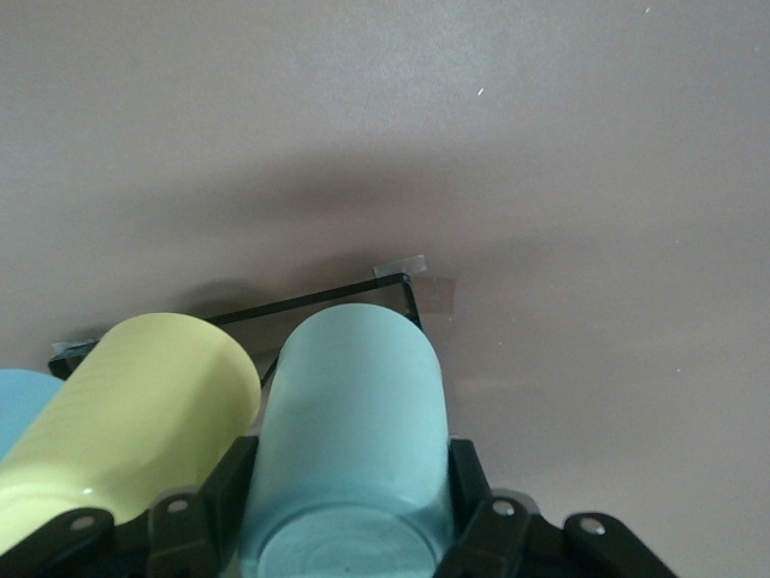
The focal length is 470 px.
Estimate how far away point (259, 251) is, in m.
0.27
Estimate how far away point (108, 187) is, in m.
0.26
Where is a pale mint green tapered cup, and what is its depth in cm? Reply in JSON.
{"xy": [349, 499], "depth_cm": 11.8}
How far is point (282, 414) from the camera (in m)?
0.15
